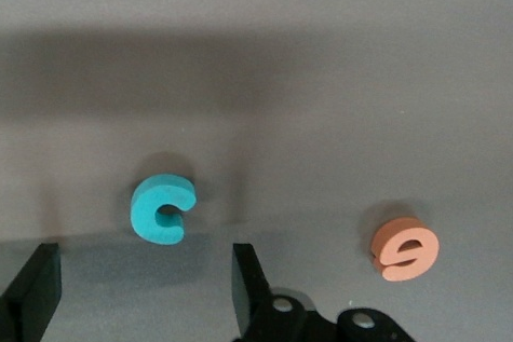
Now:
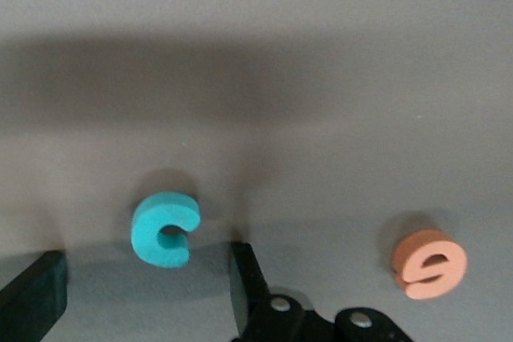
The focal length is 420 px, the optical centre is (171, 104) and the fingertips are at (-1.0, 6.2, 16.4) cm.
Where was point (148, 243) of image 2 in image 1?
[146, 221]
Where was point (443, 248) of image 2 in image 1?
[418, 235]
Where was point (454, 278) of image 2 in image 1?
[426, 263]
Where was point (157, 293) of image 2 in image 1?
[151, 269]
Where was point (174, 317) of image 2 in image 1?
[166, 292]
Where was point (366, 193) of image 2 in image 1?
[350, 182]
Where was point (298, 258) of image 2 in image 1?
[285, 240]
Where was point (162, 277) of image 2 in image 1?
[157, 253]
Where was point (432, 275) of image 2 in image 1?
[407, 259]
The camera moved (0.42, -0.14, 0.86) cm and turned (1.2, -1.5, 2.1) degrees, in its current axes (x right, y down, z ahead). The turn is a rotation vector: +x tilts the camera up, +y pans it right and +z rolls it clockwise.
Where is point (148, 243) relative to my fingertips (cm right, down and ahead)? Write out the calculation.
Same point in image 1: (146, 221)
Lens distortion: small
Without the rotation = (146, 221) rotated by (-1.2, 1.5, -2.1) degrees = (161, 231)
Disparity in x = 161 - 148 = 13 px
Pixels from centre = 161 - 171 = -10 px
Depth = (focal length * move right - pixels from centre * move ahead) / disparity = (420 * 0.42 - (-10) * 0.86) / 13 = (176.4 - (-8.6)) / 13 = 185 / 13 = 14.2 cm
Right of the camera = (x - centre x) * depth / focal length = (148 - 171) * 14.2 / 420 = -0.8 cm
Down from the camera = (y - centre y) * depth / focal length = (243 - 104) * 14.2 / 420 = 4.7 cm
Offset = (right, down, depth) - fingertips = (-0.8, 4.7, 14.2) - (-1.0, 6.2, 16.4) = (0.2, -1.5, -2.2) cm
If I closed now, would that point be between the fingertips? maybe
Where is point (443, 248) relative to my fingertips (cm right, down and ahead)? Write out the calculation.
Same point in image 1: (418, 235)
Lens distortion: small
Without the rotation = (418, 235) rotated by (-1.2, 1.5, -2.1) degrees = (440, 237)
Disparity in y = 237 - 248 = -11 px
Pixels from centre = 237 - 104 = 133 px
Depth = (focal length * move down - pixels from centre * move ahead) / disparity = (420 * (-0.14) - 133 * 0.86) / (-11) = (-58.8 - 114.38) / (-11) = -173.18 / (-11) = 15.7 cm
Right of the camera ~ 10.3 cm
Down from the camera ~ 5.5 cm
Offset = (right, down, depth) - fingertips = (10.3, 5.5, 15.7) - (-1.0, 6.2, 16.4) = (11.3, -0.7, -0.7) cm
If I closed now, would that point be between the fingertips? no
